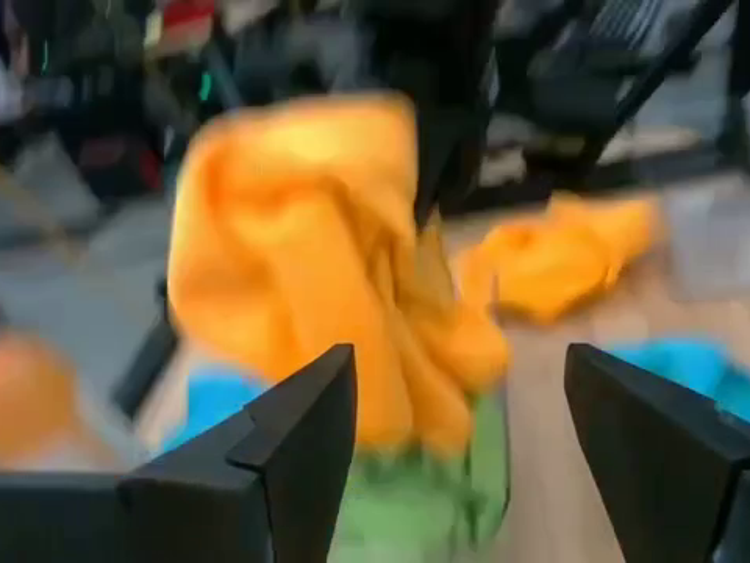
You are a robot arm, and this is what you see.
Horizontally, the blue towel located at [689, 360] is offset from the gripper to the right.
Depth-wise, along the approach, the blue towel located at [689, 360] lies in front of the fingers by 24.4 cm.
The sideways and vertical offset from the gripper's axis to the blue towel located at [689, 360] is 19.5 cm to the right and 12.8 cm down.
